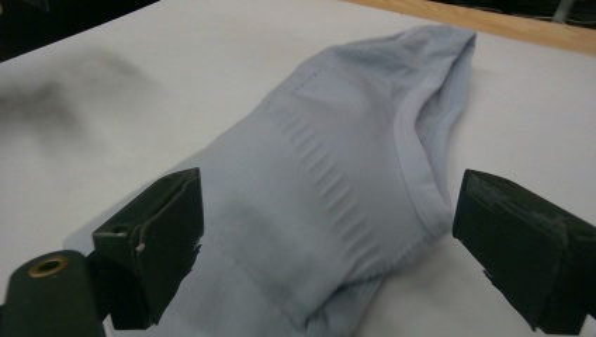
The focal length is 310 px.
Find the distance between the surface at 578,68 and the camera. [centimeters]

It's roughly 26.7 centimeters from the lens.

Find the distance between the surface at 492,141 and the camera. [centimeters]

It's roughly 22.3 centimeters from the lens.

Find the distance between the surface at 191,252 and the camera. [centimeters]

It's roughly 8.4 centimeters from the lens.

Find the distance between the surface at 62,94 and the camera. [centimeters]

It's roughly 35.4 centimeters from the lens.

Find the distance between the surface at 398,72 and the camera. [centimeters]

It's roughly 25.5 centimeters from the lens.

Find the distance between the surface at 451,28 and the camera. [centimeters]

It's roughly 25.2 centimeters from the lens.

